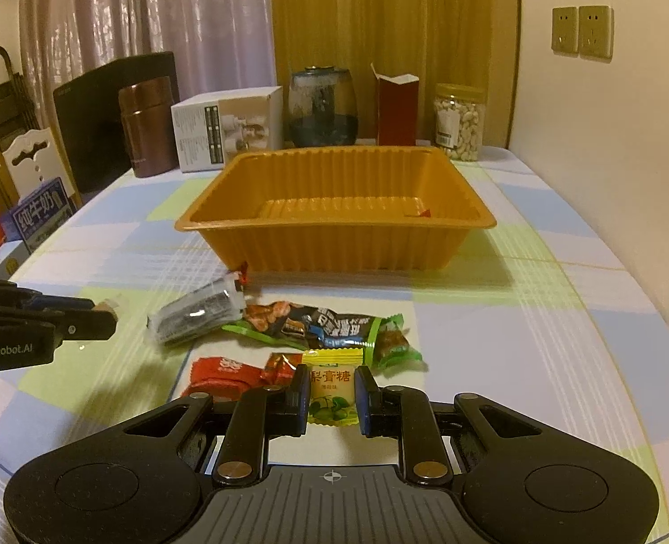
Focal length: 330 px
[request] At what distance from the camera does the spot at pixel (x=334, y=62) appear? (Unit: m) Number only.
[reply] 0.578
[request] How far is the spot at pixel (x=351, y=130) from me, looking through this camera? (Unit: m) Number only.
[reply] 0.567
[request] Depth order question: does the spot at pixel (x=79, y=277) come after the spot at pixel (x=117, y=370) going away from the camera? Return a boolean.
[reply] True
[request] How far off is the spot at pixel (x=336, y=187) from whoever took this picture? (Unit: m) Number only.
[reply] 0.431
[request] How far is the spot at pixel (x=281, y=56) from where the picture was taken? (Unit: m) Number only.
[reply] 0.573
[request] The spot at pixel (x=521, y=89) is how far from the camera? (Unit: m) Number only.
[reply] 0.547
